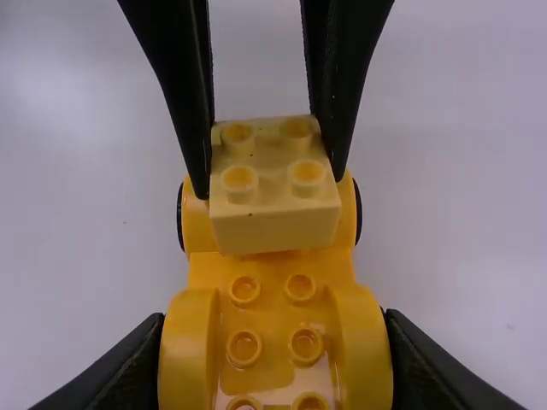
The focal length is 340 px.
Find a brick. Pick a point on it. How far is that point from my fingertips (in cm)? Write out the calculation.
Where the fingertips would meet: at (277, 331), depth ≈ 9.5 cm
Brick: at (275, 224), depth ≈ 8.4 cm
Forward = object depth − fingertip depth = 8.4 − 9.5 = -1.1 cm
Right of the fingertips ≈ 0.0 cm
Down from the fingertips ≈ -3.1 cm
Distance = √(forward² + right² + down²) = √((-1.1)² + 0.0² + (-3.1)²) = 3.3 cm
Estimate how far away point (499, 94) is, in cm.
18.4
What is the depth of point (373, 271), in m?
0.122
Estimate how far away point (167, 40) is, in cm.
6.8
